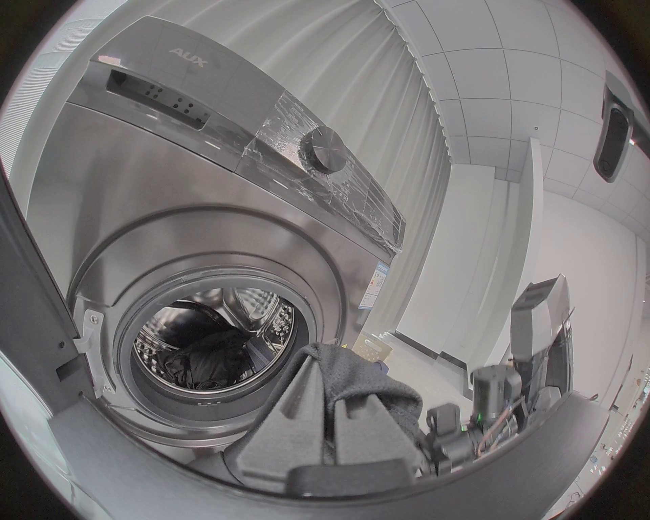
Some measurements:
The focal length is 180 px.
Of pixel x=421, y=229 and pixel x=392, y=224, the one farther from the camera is pixel x=421, y=229.
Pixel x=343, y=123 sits 78.4 cm from the camera.
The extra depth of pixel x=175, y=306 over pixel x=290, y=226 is 16.7 cm.
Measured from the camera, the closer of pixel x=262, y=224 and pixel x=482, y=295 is pixel x=262, y=224.
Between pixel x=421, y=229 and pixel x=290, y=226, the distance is 205.7 cm.
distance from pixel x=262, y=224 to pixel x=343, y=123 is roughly 92.0 cm
